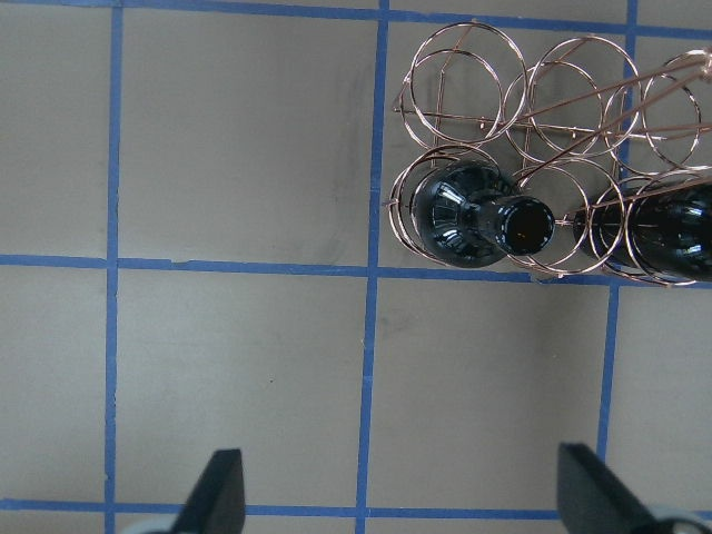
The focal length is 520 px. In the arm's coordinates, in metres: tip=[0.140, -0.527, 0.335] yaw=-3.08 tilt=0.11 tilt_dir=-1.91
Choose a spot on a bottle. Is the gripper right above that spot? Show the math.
Bottle: pixel (473, 217)
Spot straight below the gripper: (357, 323)
Offset right in the picture ≈ 0.061 m
Offset up in the picture ≈ 0.083 m
Picture right, in the arm's axes = (cos(yaw), sin(yaw)) = (cos(-3.08), sin(-3.08)) = (-0.998, -0.062)
Picture up, in the arm's axes = (-sin(yaw), cos(yaw)) = (0.062, -0.998)
Move = offset right × picture right + offset up × picture up = 0.061 × (-0.998, -0.062) + 0.083 × (0.062, -0.998) = (-0.056, -0.087) m
New position = tip + move = (0.140, -0.527) + (-0.056, -0.087) = (0.084, -0.614) m
Length of the move = √((-0.056)² + (-0.087)²) = 0.103 m
Lined up (within 0.02 m)? 0.103 ≥ 0.02, so no
